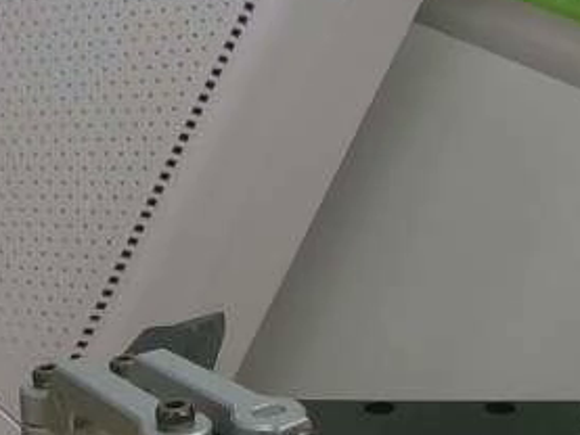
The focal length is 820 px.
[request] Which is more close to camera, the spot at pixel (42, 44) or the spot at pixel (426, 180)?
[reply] The spot at pixel (42, 44)
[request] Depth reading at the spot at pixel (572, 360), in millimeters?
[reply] ~1063 millimetres
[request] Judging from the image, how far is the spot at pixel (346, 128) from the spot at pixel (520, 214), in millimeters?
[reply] ~299 millimetres
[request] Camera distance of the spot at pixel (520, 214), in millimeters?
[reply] ~1113 millimetres
